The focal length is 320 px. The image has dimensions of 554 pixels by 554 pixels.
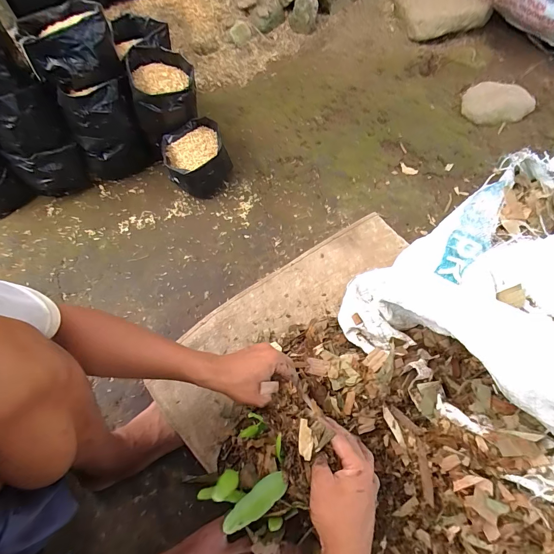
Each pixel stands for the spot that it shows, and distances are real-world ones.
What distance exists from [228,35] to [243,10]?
8.5 centimetres

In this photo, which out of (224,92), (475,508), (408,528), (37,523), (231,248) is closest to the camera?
(37,523)

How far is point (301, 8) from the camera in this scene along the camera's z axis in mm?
1036

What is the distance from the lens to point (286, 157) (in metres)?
0.889

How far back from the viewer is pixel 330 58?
1053 millimetres

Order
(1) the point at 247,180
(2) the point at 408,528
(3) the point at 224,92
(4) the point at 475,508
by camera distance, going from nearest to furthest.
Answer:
(4) the point at 475,508, (2) the point at 408,528, (1) the point at 247,180, (3) the point at 224,92

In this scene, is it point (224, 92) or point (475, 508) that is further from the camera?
point (224, 92)

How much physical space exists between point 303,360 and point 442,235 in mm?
364

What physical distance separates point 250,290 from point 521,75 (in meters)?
1.125

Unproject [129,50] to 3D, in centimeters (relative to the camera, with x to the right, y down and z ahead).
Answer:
(-36.1, -55.6, 79.4)

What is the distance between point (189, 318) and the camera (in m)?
0.673

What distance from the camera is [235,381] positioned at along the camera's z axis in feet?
1.412

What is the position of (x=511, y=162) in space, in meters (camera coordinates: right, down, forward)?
(0.439, -0.214, 0.606)

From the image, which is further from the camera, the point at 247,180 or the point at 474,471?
the point at 247,180

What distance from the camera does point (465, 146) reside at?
0.872 m

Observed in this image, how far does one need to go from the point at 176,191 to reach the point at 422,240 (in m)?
0.606

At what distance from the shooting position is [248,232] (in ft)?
2.508

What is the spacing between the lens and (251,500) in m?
0.367

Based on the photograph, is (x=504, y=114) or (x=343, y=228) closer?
(x=343, y=228)

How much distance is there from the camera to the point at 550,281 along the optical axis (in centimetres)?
48.8

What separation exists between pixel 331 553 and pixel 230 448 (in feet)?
0.545

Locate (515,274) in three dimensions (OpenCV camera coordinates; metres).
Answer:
(0.384, -0.004, 0.520)

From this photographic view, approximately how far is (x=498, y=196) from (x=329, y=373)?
43.9cm
